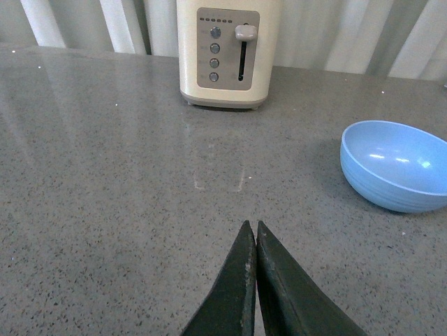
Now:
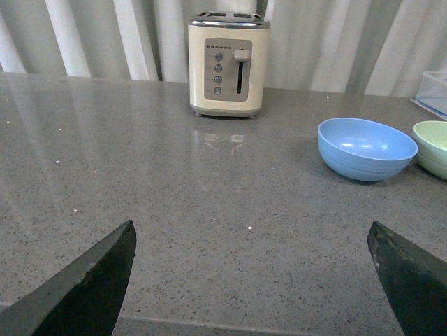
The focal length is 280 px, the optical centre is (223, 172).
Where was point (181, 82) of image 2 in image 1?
[172, 57]
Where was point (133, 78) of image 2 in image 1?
[116, 49]
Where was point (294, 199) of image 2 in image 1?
[308, 239]
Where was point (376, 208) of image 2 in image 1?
[415, 255]
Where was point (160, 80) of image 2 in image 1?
[149, 53]
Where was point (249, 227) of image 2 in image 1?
hidden
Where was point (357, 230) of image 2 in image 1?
[394, 294]
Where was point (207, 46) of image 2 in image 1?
[200, 18]
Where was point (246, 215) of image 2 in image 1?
hidden
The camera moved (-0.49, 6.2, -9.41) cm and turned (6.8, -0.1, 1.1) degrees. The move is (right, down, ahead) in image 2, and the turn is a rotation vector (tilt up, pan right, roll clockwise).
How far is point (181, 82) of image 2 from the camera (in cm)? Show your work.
Same point in image 1: (172, 57)
Lens distortion: small
Without the rotation = (172, 57) rotated by (-6.8, 0.1, -1.1) degrees = (173, 95)
Shift in y = 95 - 82 = 13 px
Pixels from centre = 95 - 172 = -77 px
Depth = (focal length * move down - pixels from centre * move ahead) / shift = (280 * 6.2 - (-77) * (-9.41)) / 13 = (1736 - 724.57) / 13 = 1011.43 / 13 = 77.8 cm
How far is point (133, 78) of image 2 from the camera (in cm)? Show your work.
Same point in image 1: (116, 49)
Lens distortion: small
Without the rotation = (116, 49) rotated by (-6.8, 0.1, -1.1) degrees = (119, 89)
Shift in x = 119 - 133 = -14 px
Pixels from centre = 119 - 223 = -104 px
Depth = (focal length * move right - pixels from centre * move ahead) / shift = (280 * (-0.49) - (-104) * (-9.41)) / (-14) = (-137.2 - 978.64) / (-14) = -1115.84 / (-14) = 79.7 cm
